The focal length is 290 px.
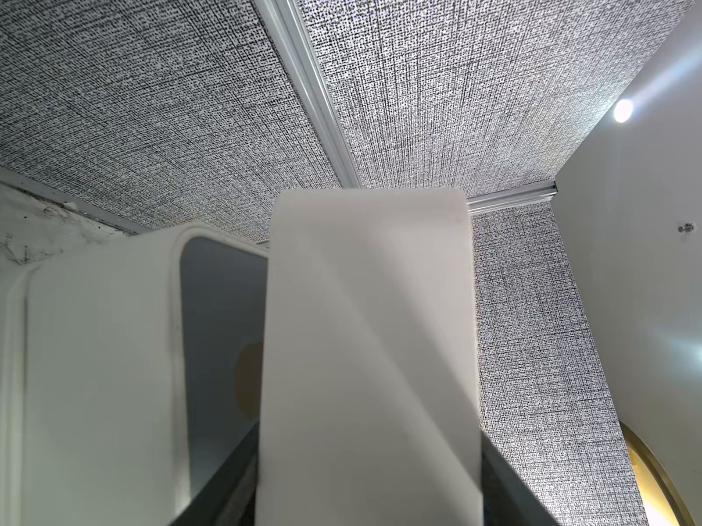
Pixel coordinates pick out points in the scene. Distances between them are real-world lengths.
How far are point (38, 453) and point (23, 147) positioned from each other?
530mm

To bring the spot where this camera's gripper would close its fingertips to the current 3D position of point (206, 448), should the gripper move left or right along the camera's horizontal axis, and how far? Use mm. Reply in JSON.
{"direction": "left", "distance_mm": 52}

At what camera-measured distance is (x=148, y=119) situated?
0.425 metres

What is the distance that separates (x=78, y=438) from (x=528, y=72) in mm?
566

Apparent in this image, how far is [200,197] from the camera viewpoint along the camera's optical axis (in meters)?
0.617

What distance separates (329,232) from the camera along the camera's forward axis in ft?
0.271

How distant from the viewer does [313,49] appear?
355 mm

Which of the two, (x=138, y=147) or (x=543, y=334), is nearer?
(x=138, y=147)

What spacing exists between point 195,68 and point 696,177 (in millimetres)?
2057

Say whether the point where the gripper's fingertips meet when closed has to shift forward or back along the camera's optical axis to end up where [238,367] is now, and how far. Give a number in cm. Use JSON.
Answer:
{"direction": "forward", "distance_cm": 2.8}

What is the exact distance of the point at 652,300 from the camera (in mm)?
1676

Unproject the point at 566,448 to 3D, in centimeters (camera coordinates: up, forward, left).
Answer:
(-37.2, 60.6, -46.2)

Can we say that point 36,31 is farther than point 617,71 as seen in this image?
No

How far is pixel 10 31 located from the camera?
30.9 centimetres

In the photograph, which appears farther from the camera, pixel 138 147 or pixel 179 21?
pixel 138 147

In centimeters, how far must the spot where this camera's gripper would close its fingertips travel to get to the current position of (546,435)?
73.8

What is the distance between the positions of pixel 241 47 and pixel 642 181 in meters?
2.038

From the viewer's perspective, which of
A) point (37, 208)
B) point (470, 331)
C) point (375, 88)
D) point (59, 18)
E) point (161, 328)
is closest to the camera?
point (470, 331)

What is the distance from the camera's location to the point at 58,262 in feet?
0.359

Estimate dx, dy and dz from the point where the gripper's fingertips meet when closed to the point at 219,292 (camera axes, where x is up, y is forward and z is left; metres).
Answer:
(0.041, 0.024, 0.055)

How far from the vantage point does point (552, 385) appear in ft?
2.097

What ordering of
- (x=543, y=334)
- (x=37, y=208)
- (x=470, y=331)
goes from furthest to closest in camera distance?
1. (x=543, y=334)
2. (x=37, y=208)
3. (x=470, y=331)

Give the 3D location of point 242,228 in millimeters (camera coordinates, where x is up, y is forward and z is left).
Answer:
(82, 754, 273)

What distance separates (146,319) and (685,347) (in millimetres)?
2548

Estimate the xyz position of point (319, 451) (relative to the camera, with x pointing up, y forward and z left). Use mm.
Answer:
(-45, 74, 8)

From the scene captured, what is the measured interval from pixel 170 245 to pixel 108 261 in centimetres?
2.4

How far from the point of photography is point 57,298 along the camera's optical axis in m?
0.107
